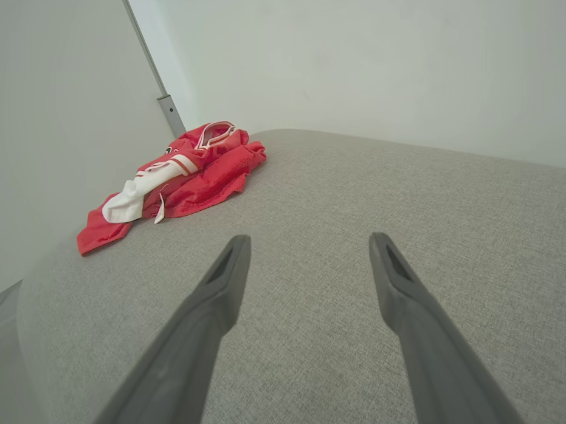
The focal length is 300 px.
[request] If you stretched a string from the spot at (x=281, y=87) straight to the spot at (x=199, y=237), how long would it be?
[reply] 552 mm
[request] If you stretched a string from the spot at (x=135, y=53) straight to the spot at (x=332, y=56), how long would it be?
[reply] 688 mm
[request] If you stretched a string from the spot at (x=96, y=321) straight to the spot at (x=438, y=365), how long would it be?
[reply] 311 mm
[request] The spot at (x=332, y=56) is less than 400 mm from camera, true?
[reply] no
